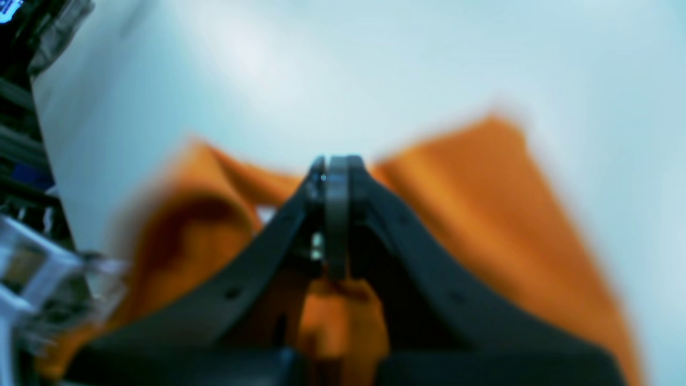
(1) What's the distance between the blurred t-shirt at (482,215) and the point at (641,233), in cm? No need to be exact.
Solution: 7 cm
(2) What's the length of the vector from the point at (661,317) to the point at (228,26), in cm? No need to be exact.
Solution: 44 cm
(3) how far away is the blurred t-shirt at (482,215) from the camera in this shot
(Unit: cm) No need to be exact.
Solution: 16 cm
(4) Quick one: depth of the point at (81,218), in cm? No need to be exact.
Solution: 37 cm
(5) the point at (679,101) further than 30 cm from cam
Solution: no
